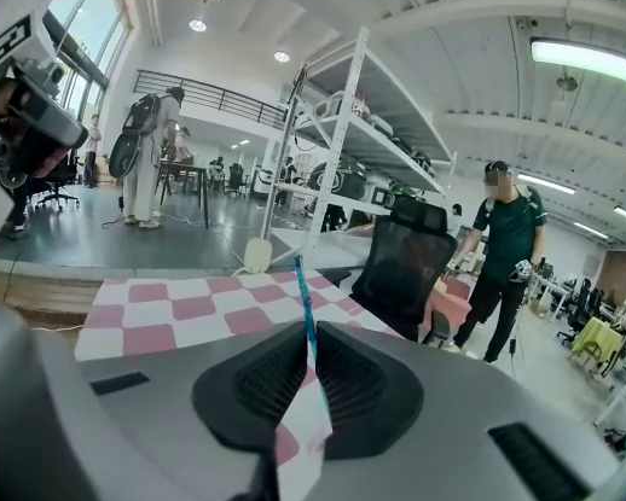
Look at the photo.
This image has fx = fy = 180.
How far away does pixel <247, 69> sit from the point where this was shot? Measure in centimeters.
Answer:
422.9 cm, roughly.
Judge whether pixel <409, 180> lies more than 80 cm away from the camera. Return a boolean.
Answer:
true
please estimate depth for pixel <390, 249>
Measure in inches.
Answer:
Pixel <390, 249> sits about 43.1 in away.
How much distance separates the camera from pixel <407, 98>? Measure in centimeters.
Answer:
Estimated at 93.0 cm.
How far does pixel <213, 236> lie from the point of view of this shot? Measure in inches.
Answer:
Maybe 78.6 in.
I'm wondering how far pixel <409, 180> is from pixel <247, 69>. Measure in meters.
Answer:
Around 6.665 m.
